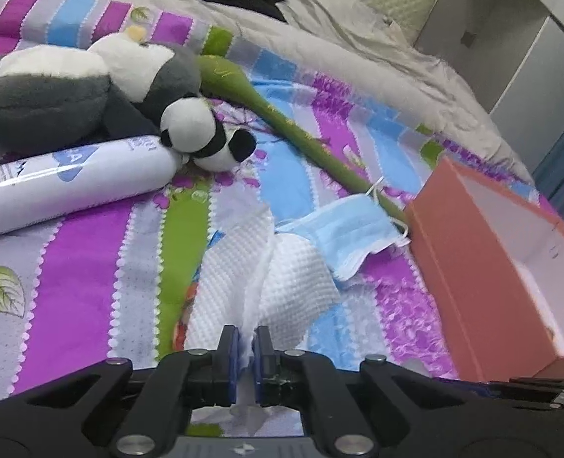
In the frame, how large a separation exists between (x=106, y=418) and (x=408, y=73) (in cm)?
114.1

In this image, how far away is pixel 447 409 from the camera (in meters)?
0.067

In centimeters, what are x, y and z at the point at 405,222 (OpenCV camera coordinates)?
(17.0, -1.0, 49.1)

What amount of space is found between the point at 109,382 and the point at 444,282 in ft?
1.321

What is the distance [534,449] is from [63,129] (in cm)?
39.6

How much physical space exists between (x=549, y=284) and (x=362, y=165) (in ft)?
1.385

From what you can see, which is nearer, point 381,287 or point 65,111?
point 65,111

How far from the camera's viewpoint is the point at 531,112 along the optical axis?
1.821 m

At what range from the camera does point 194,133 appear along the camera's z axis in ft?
1.199

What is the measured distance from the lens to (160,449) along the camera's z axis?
0.055m

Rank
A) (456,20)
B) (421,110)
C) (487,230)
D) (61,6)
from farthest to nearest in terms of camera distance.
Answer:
1. (456,20)
2. (421,110)
3. (61,6)
4. (487,230)

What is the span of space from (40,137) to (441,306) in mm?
463

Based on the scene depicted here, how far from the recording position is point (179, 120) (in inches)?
14.06

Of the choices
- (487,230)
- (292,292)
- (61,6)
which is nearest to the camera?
(292,292)

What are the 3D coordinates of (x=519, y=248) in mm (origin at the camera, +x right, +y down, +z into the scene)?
(445, 29, 588)

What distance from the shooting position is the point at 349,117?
0.684 m

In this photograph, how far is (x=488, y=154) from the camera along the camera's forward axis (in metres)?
0.876

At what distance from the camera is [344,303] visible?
35.7 centimetres

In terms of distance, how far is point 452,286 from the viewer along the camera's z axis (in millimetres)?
392

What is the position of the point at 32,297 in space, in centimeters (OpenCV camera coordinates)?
(-18.5, 5.0, 22.8)

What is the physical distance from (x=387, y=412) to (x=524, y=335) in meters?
0.289

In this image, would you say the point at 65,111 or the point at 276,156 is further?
the point at 276,156

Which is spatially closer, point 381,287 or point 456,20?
point 381,287
